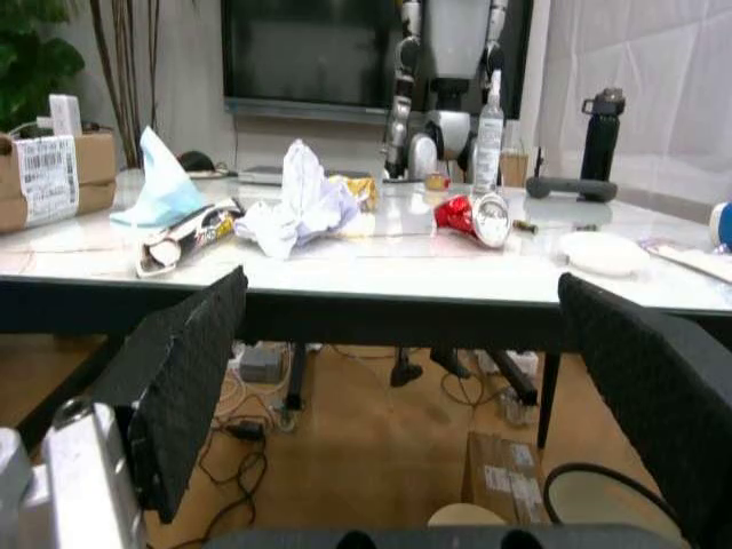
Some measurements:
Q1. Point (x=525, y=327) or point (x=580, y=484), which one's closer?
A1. Point (x=525, y=327)

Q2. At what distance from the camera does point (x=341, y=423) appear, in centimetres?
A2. 153.2 centimeters

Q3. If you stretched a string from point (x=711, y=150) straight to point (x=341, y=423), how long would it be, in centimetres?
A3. 159.5 centimeters

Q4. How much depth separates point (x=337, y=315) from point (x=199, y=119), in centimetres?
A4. 223.5 centimeters

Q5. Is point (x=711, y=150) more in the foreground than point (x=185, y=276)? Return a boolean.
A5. False

